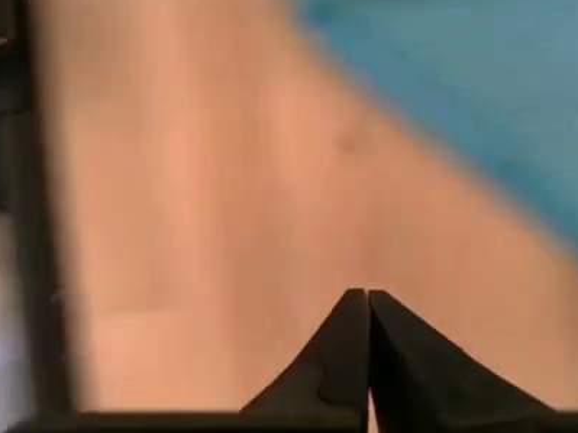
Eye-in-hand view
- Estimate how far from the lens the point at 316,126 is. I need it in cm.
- 16 cm
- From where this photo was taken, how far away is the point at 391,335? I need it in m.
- 0.08 m
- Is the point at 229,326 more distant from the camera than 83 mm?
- yes
